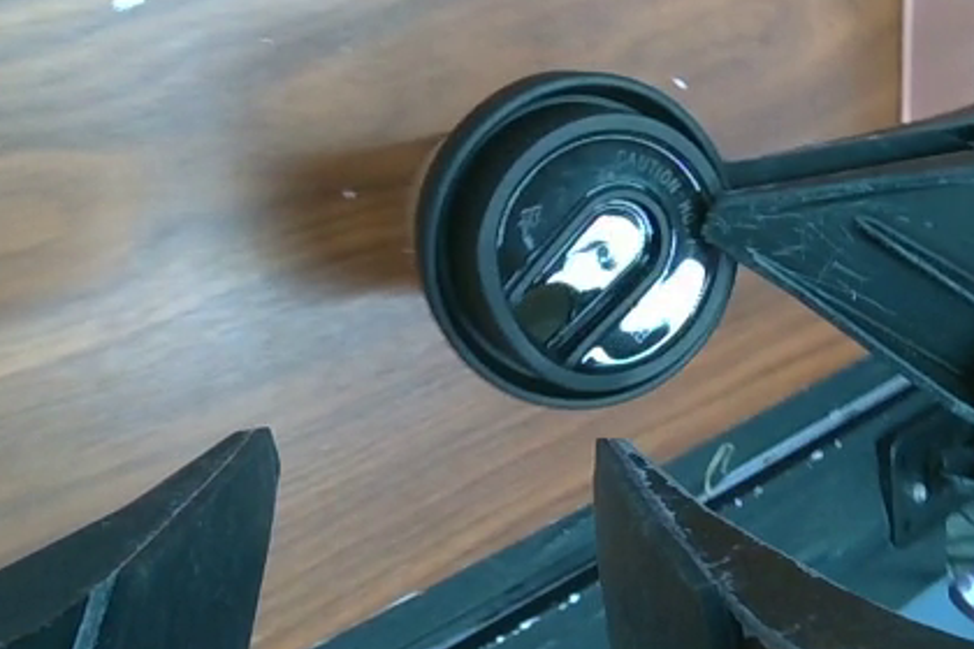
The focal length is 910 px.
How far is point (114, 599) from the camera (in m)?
0.080
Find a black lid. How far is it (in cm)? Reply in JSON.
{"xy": [576, 288], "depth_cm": 22.7}
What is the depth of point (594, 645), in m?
0.398
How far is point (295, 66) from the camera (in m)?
0.287
